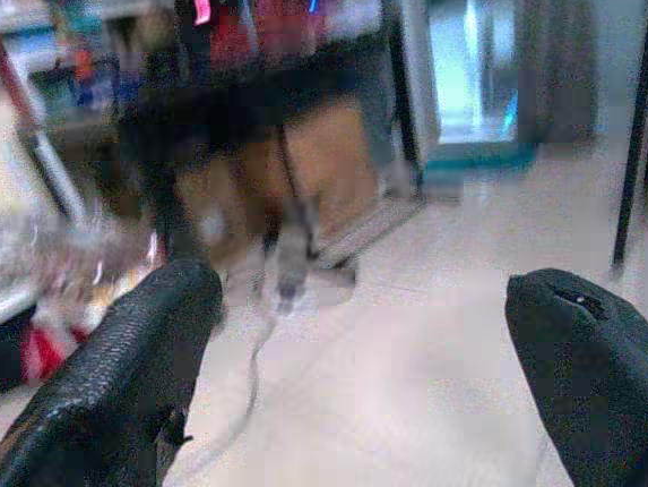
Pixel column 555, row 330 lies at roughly 3.2 inches from the camera.
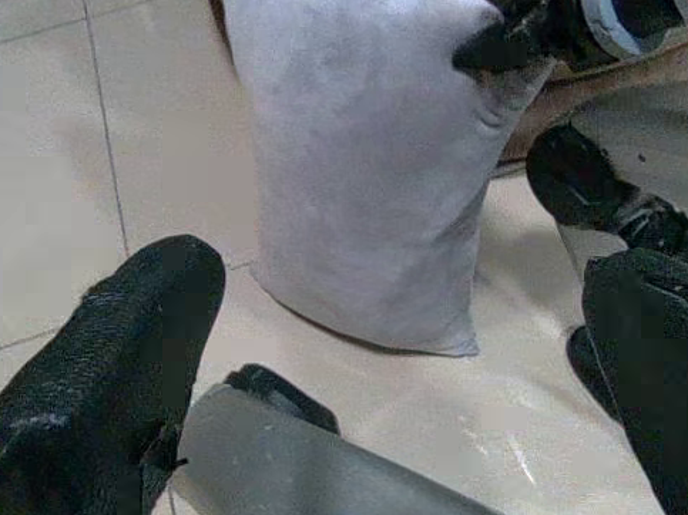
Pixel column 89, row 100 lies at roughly 33.0 inches from the camera.
